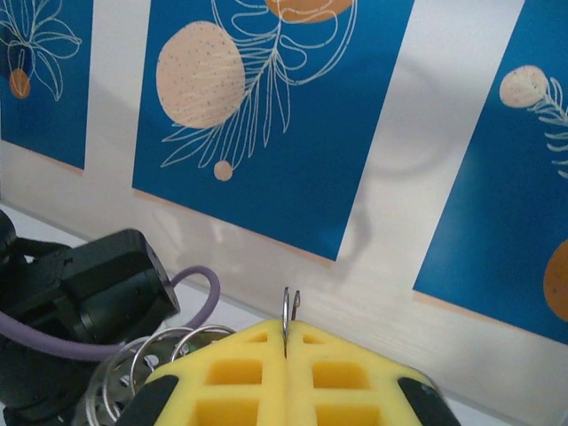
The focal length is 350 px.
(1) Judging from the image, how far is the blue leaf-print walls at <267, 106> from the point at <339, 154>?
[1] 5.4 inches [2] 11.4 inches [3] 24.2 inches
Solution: 1
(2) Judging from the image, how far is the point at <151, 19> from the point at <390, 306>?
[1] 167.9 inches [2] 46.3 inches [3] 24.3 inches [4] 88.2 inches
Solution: 3
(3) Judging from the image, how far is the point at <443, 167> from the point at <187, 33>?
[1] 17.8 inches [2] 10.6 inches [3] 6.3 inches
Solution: 1
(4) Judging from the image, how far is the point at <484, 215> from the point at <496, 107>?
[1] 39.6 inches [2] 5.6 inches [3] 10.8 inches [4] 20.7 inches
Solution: 2
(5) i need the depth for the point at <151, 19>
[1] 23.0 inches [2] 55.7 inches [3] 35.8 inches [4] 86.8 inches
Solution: 1
